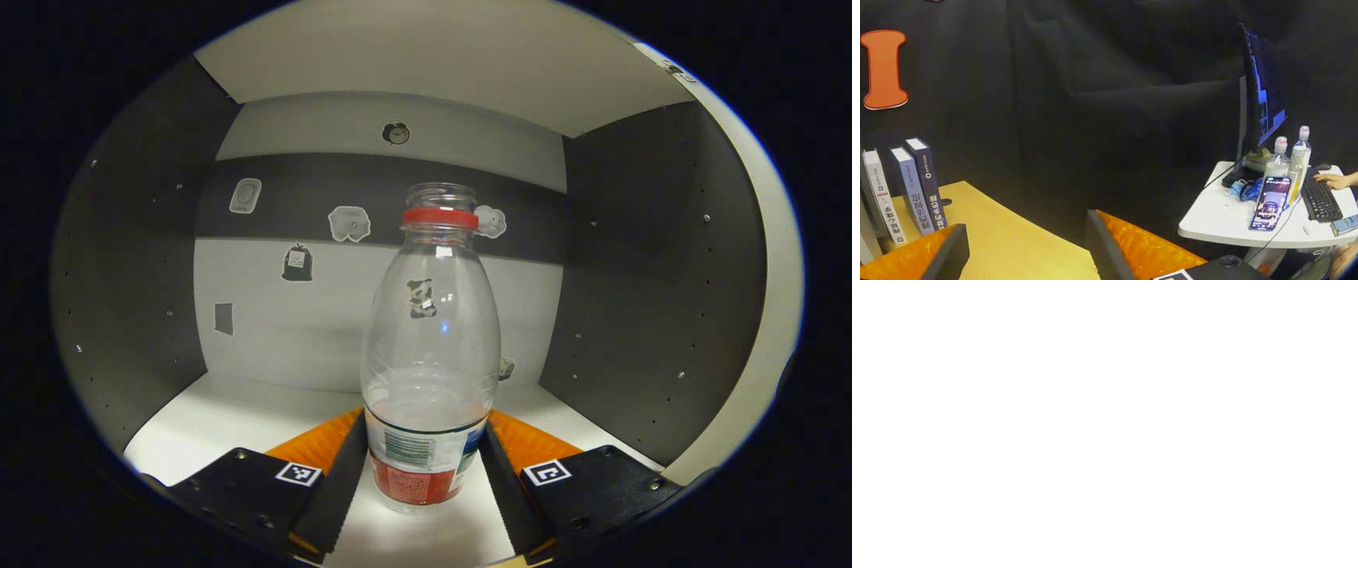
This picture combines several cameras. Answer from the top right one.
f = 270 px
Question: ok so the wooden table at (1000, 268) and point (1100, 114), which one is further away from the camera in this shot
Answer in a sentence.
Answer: Of the wooden table at (1000, 268) and point (1100, 114), the more remote from the camera is point (1100, 114).

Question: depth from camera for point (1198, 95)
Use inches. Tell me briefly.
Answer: The z-distance from the camera to point (1198, 95) is 33.6in.

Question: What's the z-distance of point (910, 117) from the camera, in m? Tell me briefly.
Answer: From the lens, point (910, 117) is about 0.657m away.

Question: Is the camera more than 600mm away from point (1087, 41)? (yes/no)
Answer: yes

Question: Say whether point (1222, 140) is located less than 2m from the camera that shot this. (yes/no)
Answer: yes

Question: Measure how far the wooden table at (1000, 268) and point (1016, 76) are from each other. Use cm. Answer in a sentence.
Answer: A string stretched from the wooden table at (1000, 268) to point (1016, 76) would measure 86.4cm.

